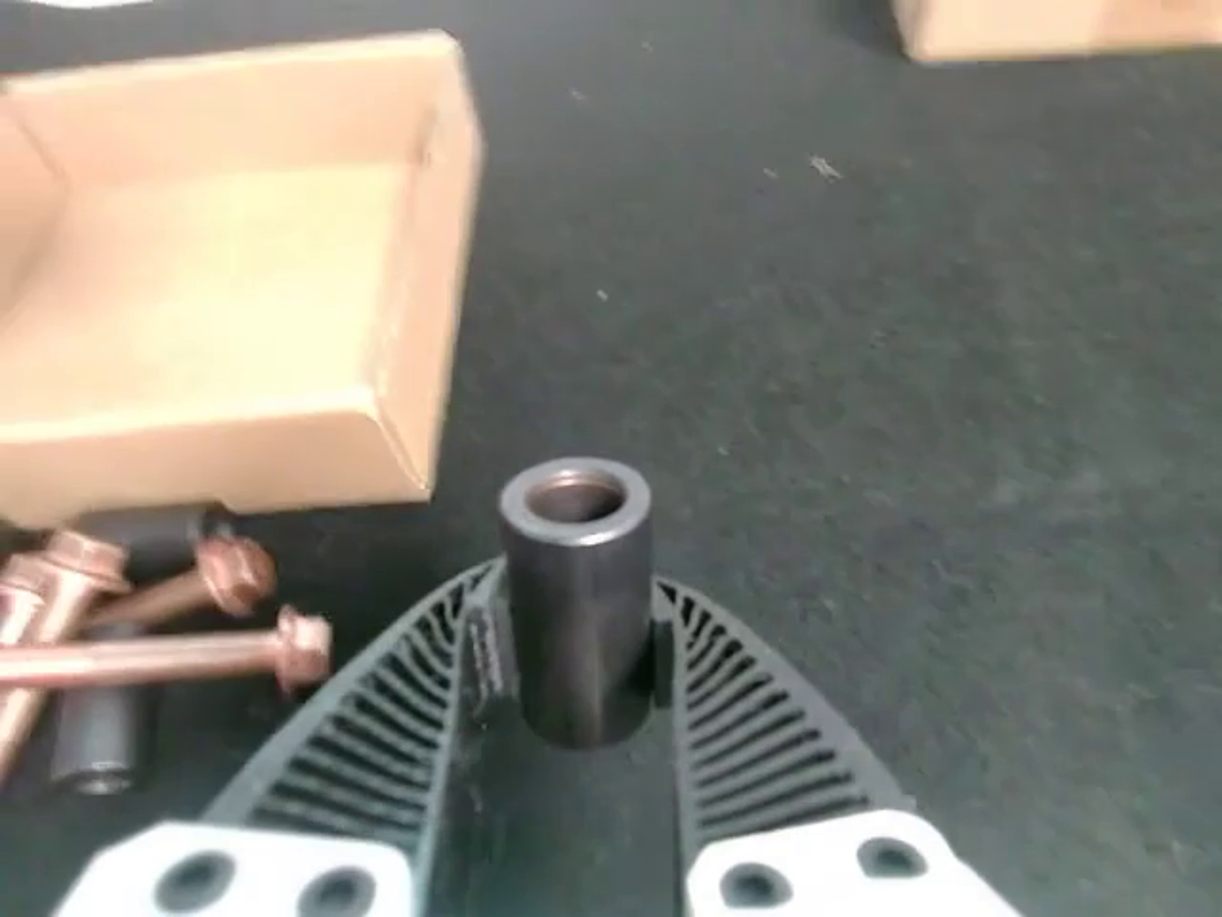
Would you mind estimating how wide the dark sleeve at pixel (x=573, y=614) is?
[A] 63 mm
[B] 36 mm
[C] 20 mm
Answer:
C
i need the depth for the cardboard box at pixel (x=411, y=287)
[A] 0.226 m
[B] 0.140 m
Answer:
A
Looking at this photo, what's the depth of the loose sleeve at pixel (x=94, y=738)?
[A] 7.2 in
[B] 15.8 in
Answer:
A
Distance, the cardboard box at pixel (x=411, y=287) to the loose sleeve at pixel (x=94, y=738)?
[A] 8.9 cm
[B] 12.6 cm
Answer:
B
